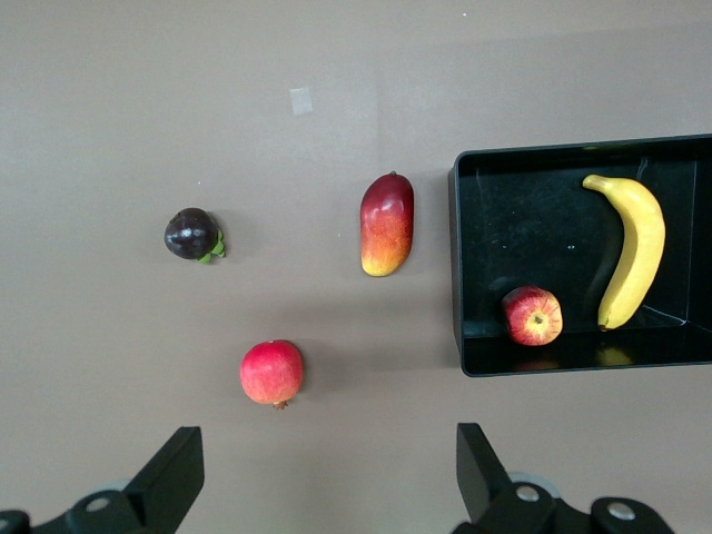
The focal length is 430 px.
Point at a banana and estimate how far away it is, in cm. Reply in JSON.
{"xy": [631, 199], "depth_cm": 49.5}
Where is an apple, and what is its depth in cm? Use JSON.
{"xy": [532, 310], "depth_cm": 49.7}
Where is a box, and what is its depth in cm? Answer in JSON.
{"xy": [527, 225], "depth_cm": 53.6}
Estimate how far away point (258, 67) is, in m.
0.51
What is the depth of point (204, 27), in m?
0.51
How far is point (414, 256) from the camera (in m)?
0.55
